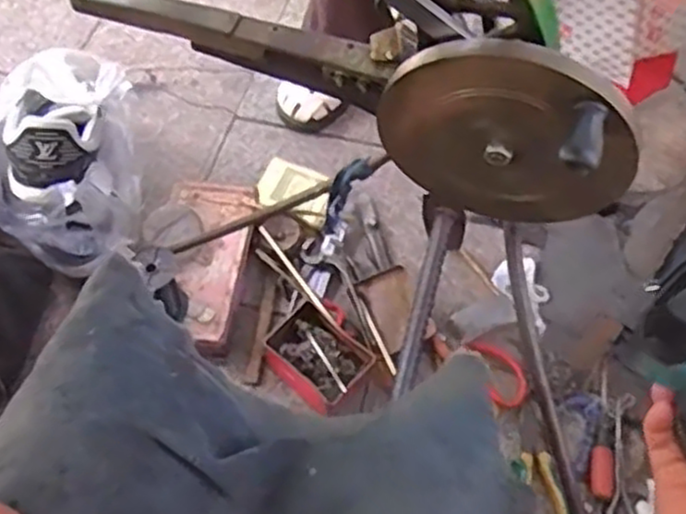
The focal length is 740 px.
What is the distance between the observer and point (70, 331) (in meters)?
0.451

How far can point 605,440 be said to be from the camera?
81.7cm

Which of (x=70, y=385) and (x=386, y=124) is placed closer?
(x=70, y=385)

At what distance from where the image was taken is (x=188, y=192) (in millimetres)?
974

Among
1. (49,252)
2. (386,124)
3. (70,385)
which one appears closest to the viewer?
(70,385)

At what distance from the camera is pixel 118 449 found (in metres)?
0.414

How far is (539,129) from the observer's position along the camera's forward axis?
1.537 ft

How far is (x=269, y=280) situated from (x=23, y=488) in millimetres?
545

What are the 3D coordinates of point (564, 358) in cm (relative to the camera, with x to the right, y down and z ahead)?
(25.5, 11.6, 87.8)

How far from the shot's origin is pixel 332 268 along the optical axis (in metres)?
0.933

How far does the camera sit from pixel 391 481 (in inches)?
17.00

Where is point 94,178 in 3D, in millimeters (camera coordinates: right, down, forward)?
(-330, -105, 958)

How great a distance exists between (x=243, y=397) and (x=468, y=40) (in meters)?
0.277

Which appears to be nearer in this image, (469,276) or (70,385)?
(70,385)

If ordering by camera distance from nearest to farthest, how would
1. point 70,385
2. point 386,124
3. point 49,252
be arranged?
1. point 70,385
2. point 386,124
3. point 49,252

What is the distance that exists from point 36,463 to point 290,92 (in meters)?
0.751

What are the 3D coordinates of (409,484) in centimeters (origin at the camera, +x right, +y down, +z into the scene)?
(3.7, 12.7, 42.7)

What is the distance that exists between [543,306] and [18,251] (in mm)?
669

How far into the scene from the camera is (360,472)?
0.444 m

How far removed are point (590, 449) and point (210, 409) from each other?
1.668 ft

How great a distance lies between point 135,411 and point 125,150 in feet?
2.037

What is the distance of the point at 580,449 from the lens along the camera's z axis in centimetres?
82.5
